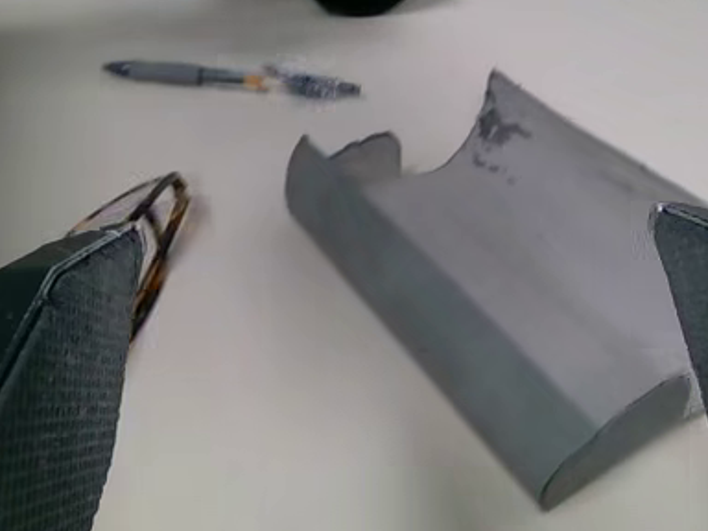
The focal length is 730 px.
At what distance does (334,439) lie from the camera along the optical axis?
220 millimetres

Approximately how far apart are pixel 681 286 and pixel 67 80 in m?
0.351

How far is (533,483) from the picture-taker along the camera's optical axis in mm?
200

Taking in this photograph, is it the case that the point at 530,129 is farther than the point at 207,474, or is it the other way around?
the point at 530,129

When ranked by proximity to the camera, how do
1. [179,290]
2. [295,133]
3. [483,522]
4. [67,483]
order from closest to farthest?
[67,483], [483,522], [179,290], [295,133]

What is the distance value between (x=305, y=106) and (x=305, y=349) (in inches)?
6.29

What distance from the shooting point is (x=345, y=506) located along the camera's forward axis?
0.669 ft

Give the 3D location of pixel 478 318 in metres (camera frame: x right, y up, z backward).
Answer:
(0.037, -0.015, -0.220)

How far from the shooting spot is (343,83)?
1.229 ft

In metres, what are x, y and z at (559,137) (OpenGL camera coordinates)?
(0.081, 0.051, -0.286)

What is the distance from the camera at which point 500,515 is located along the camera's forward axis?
0.204m

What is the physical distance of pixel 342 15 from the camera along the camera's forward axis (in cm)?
44.9

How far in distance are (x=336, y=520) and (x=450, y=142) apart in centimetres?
19.7

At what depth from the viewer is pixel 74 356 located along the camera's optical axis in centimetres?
7.6

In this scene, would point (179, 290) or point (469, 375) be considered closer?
point (469, 375)

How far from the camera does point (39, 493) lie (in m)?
0.068

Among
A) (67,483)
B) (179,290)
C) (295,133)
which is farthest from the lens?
(295,133)

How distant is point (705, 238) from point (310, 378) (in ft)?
0.529

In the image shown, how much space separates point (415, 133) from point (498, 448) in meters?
0.178

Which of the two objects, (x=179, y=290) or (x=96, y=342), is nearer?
(x=96, y=342)

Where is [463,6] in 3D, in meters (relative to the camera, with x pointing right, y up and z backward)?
(0.073, 0.170, -0.467)

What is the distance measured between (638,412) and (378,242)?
0.306 feet

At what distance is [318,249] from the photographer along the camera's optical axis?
0.929 feet
